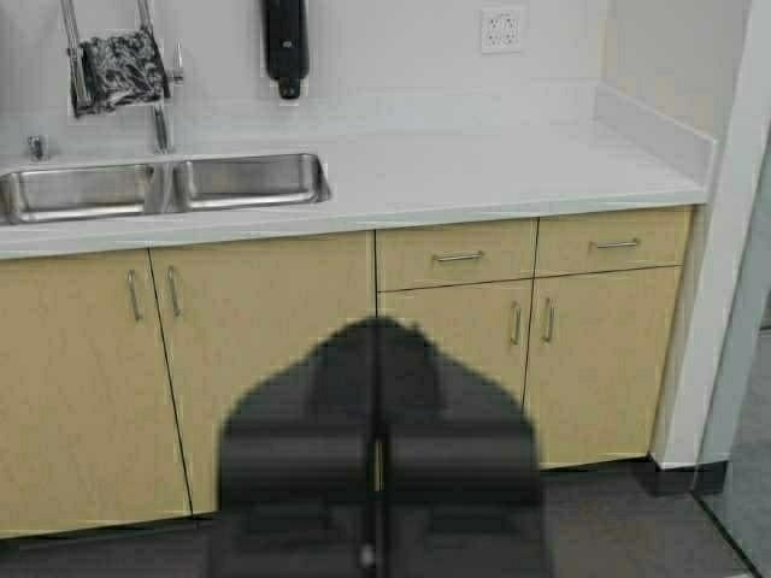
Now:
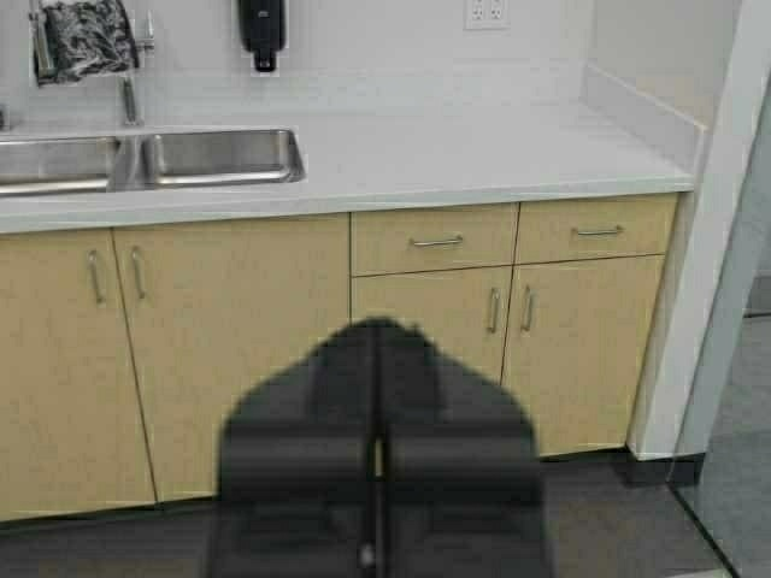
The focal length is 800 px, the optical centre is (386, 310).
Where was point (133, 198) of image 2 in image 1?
[167, 220]
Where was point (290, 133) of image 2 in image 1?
[315, 156]
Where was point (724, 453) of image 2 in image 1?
[745, 462]
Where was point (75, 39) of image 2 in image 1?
[110, 72]
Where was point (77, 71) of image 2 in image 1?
[112, 102]
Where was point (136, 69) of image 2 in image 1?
[167, 99]
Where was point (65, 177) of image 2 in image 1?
[101, 203]
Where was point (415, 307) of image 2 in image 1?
[438, 321]
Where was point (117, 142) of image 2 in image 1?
[150, 169]
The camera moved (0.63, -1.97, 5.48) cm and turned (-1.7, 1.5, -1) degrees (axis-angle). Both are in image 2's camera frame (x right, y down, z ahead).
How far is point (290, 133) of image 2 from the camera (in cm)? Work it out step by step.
Match in image 1: (315, 156)
Lens distortion: small
Corrected for the turn = (315, 156) rotated by (1.7, -1.5, 1) degrees = (296, 129)
Shift in x = 296 − 290 = 6 px, too small to triangulate
Depth ≈ 177.3 cm
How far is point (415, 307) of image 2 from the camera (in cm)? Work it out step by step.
Match in image 1: (438, 321)
Lens distortion: small
Corrected for the turn = (438, 321) rotated by (1.7, -1.5, 1) degrees = (417, 298)
Shift in y = 298 − 307 = -9 px, too small to triangulate
Depth ≈ 159.6 cm
